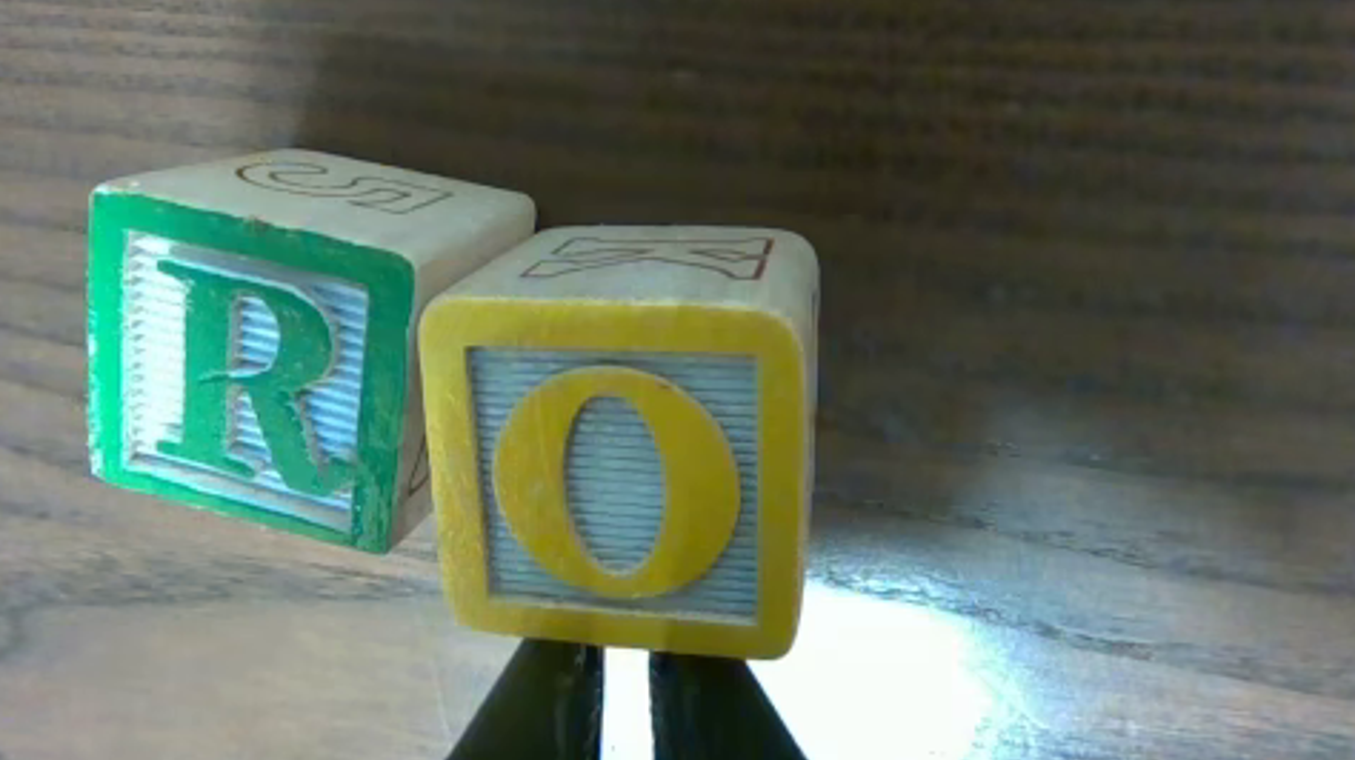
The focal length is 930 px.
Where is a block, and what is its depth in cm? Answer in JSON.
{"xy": [618, 350], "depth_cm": 6.7}
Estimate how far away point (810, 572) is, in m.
0.104
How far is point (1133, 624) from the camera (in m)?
0.097
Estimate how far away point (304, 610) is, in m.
0.122
